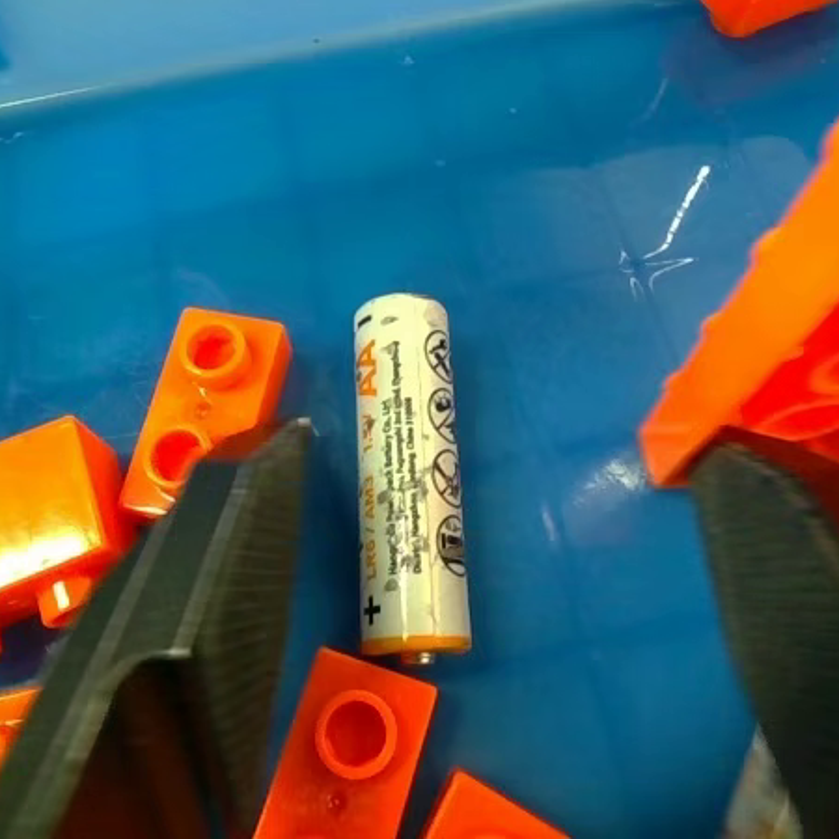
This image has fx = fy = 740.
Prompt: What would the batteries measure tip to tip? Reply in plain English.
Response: I'd say 2.1 inches.

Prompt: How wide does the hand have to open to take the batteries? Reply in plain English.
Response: Somewhere near 0.6 inches.

